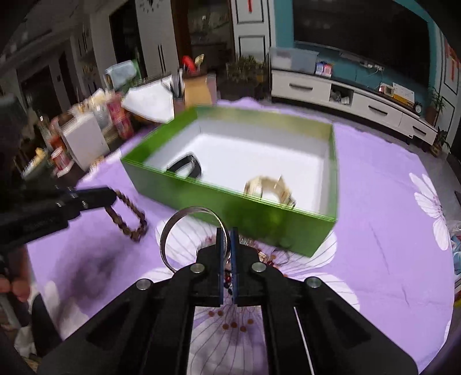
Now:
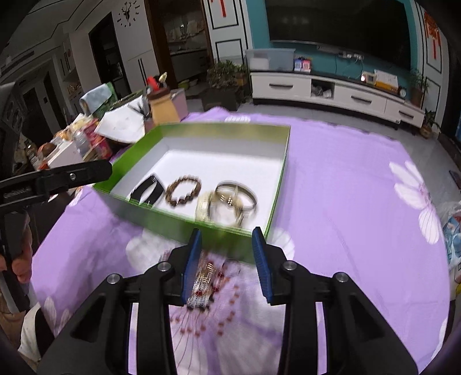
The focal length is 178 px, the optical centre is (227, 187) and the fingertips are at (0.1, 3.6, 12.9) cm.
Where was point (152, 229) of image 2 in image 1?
[190, 207]
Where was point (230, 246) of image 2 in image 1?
[280, 233]
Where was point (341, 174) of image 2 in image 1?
[372, 177]
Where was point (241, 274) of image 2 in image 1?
[288, 264]
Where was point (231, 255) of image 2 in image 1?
[279, 243]
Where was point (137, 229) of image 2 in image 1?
[169, 210]
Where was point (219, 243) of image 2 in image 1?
[269, 228]
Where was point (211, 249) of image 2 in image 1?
[258, 237]
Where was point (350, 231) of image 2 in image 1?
[382, 229]
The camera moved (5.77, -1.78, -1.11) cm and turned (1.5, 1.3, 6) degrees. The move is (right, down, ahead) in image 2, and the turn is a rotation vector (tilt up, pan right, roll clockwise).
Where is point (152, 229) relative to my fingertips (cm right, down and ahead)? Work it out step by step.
Match in image 1: (190, 207)
Lens distortion: too large to triangulate
Depth by eye ≈ 22.3 cm
Right of the camera ≈ -10.3 cm
Down from the camera ≈ 5.7 cm
Offset = (right, down, depth) - fingertips = (-10.3, 5.7, 22.3) - (0.1, 3.6, 12.9) = (-10.4, 2.1, 9.4) cm
Between the fingers? no
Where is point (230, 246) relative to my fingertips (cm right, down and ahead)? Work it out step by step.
Match in image 1: (280, 233)
Lens distortion: too large to triangulate
Depth by eye ≈ 16.9 cm
Right of the camera ≈ 0.3 cm
Down from the camera ≈ 5.8 cm
Offset = (right, down, depth) - fingertips = (0.3, 5.8, 16.9) - (0.1, 3.6, 12.9) = (0.2, 2.2, 4.0) cm
Between the fingers? no
